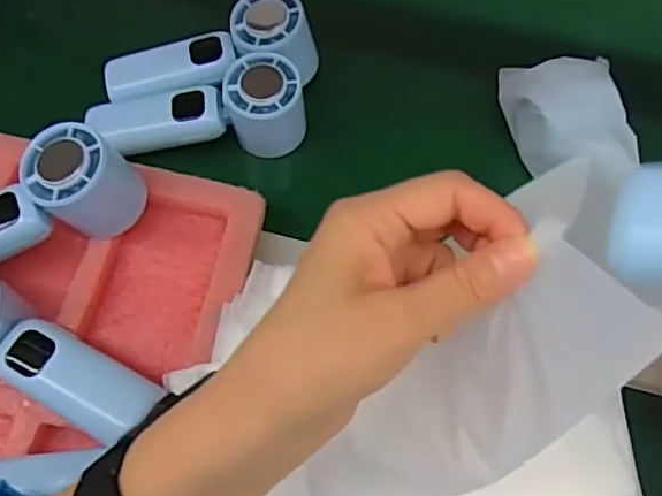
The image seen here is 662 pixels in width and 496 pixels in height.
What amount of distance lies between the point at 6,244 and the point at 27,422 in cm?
10.4

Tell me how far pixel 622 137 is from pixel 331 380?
315 millimetres

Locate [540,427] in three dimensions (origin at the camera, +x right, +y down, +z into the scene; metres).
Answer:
(0.083, 0.071, 0.250)

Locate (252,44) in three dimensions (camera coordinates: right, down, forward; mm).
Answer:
(-54, -141, 450)

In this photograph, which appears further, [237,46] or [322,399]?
[237,46]

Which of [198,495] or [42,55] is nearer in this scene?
[198,495]

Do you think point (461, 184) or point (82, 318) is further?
point (82, 318)

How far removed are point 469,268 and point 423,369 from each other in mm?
78

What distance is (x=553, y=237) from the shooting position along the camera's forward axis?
226mm

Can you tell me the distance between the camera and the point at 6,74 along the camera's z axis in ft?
1.951

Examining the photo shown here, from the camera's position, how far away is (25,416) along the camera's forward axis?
1.208 feet

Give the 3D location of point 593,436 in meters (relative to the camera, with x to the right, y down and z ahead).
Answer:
(0.155, 0.111, 0.372)

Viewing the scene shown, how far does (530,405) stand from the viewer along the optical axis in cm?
25.1

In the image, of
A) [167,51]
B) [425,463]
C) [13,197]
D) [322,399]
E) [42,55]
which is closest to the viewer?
[322,399]

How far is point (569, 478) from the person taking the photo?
14.31 inches

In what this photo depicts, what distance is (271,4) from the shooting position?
452 millimetres

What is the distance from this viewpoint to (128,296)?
41.5 cm

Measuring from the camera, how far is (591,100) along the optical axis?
43.4 cm

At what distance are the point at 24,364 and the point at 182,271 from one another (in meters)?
0.107

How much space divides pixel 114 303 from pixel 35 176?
92 mm

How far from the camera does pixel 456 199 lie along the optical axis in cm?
23.9

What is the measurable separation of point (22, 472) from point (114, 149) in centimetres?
19.5

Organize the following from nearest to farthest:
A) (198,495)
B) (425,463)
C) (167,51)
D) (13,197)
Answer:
(198,495) → (425,463) → (13,197) → (167,51)
